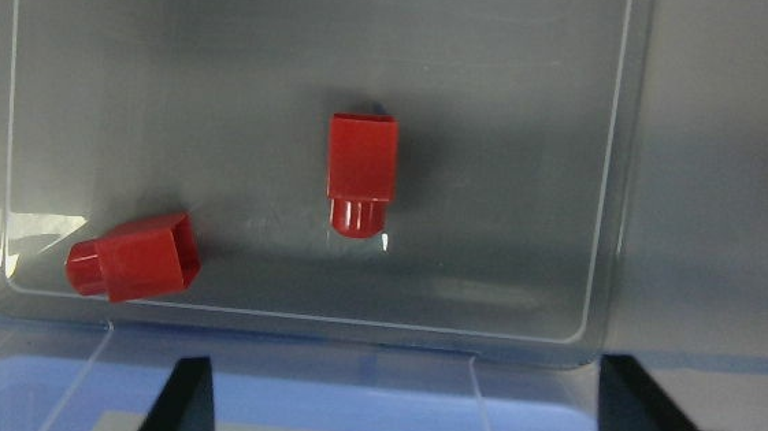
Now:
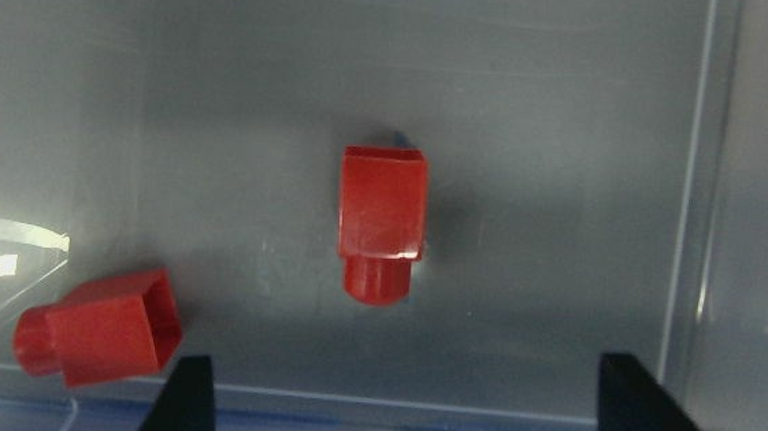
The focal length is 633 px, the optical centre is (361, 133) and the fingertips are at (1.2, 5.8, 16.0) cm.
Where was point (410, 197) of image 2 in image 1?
[384, 152]
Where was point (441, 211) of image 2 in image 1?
[411, 166]
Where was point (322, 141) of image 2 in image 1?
[314, 111]
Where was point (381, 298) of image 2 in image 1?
[361, 232]
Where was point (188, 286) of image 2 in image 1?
[205, 226]
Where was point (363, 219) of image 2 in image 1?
[346, 168]
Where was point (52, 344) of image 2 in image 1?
[99, 268]
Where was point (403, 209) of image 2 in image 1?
[379, 161]
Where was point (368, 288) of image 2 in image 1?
[351, 223]
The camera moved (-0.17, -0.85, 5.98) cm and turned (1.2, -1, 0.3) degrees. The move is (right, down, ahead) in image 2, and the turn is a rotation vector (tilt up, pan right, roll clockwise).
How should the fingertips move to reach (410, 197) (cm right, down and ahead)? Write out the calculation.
Match in image 1: (384, 152)
Lens distortion: small
Without the rotation = (384, 152) rotated by (-1.2, 1, -0.3) degrees = (395, 165)
Shift in y = 165 - 197 = -32 px
Pixels from centre = 165 - 133 = 32 px
Depth = (focal length · move down - pixels from centre · move ahead) / shift = (633 · (-0.85) - 32 · 5.98) / (-32) = (-538.05 - 191.36) / (-32) = -729.41 / (-32) = 22.8 cm
Right of the camera = (x - centre x) · depth / focal length = (410 - 361) · 22.8 / 633 = 1.8 cm
Down from the camera = (y - centre y) · depth / focal length = (197 - 133) · 22.8 / 633 = 2.3 cm
Offset = (right, down, depth) - fingertips = (1.8, 2.3, 22.8) - (1.2, 5.8, 16.0) = (0.6, -3.5, 6.8) cm
Between the fingers? no
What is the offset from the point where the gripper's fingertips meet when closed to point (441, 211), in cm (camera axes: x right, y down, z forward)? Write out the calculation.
Match in image 1: (411, 166)
Lens distortion: small
Without the rotation = (411, 166) rotated by (-1.2, 1, -0.3) degrees = (422, 179)
Shift in y = 179 - 211 = -32 px
Pixels from centre = 179 - 133 = 46 px
Depth = (focal length · move down - pixels from centre · move ahead) / shift = (633 · (-0.85) - 46 · 5.98) / (-32) = (-538.05 - 275.08) / (-32) = -813.13 / (-32) = 25.4 cm
Right of the camera = (x - centre x) · depth / focal length = (441 - 361) · 25.4 / 633 = 3.2 cm
Down from the camera = (y - centre y) · depth / focal length = (211 - 133) · 25.4 / 633 = 3.1 cm
Offset = (right, down, depth) - fingertips = (3.2, 3.1, 25.4) - (1.2, 5.8, 16.0) = (2.0, -2.7, 9.4) cm
Between the fingers? no
